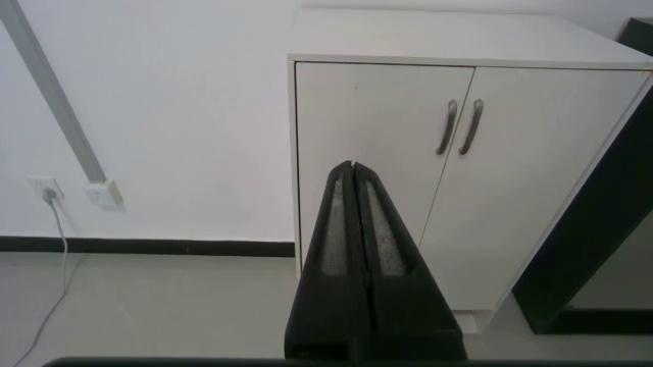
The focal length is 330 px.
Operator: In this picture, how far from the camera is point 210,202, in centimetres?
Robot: Somewhere near 91.0 centimetres.
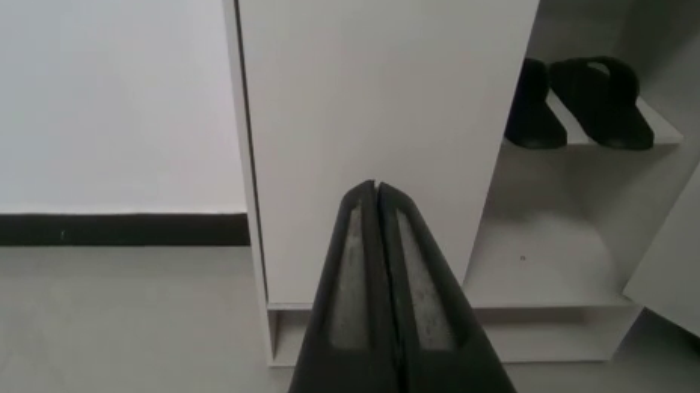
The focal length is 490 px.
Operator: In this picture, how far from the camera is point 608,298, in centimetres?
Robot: Somewhere near 62.0 centimetres.
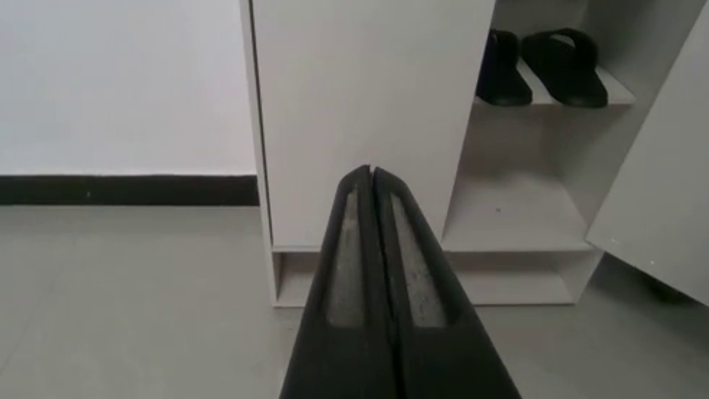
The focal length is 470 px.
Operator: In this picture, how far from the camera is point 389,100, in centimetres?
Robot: Somewhere near 49.8 centimetres.
